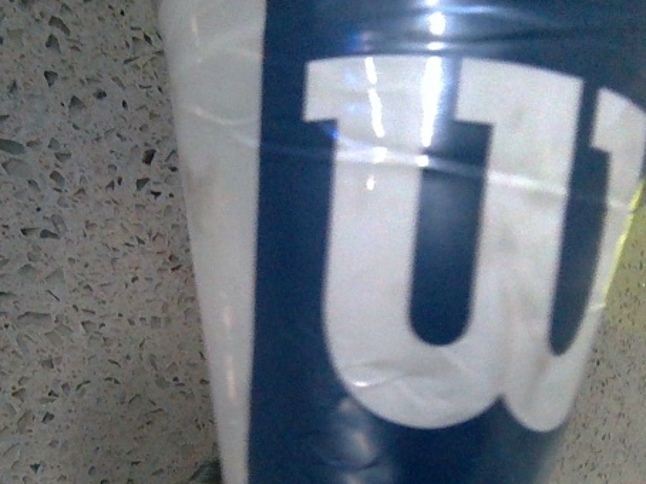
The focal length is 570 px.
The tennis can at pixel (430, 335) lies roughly 4.8 centimeters from the fingertips.
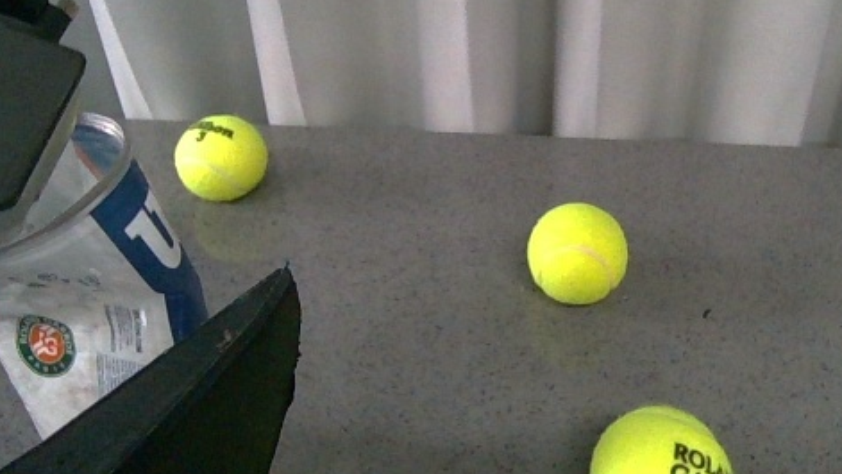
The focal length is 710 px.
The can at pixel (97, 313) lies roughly 23.5 centimeters from the fingertips.
